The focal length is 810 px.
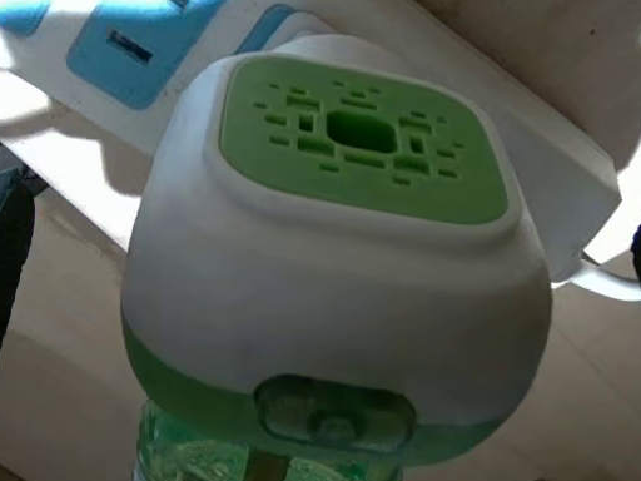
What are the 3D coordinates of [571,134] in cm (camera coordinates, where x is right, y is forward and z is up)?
(5.3, 17.5, 2.2)

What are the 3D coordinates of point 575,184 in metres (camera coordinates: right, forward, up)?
(0.053, 0.173, 0.012)

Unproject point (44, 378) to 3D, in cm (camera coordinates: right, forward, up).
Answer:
(-46.5, 132.4, -23.2)

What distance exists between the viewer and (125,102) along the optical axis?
157mm

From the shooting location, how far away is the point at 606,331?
1.165 meters

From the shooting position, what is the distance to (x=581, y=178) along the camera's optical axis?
17.1cm

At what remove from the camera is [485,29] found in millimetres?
174

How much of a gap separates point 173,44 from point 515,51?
0.242ft

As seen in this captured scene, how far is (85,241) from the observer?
3.721 feet

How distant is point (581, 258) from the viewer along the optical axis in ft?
0.619

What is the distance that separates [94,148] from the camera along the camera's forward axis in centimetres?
18.5

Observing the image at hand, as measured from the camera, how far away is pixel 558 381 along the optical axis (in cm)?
122.1

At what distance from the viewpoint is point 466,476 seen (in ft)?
4.443
